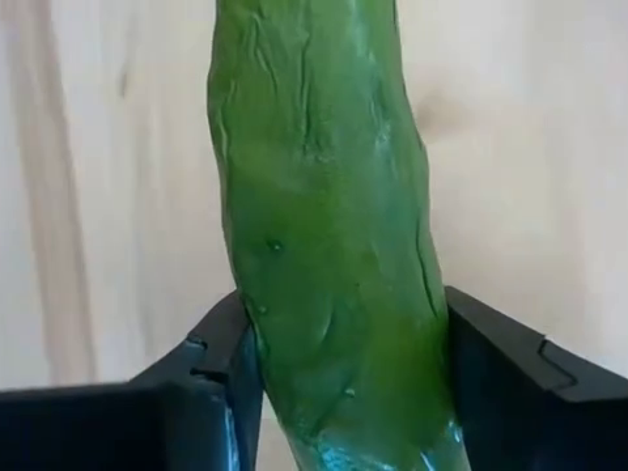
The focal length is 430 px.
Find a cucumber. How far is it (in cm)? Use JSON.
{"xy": [332, 224], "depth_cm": 8.1}
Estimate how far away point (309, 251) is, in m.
0.083
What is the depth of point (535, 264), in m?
0.144
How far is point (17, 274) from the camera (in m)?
0.192
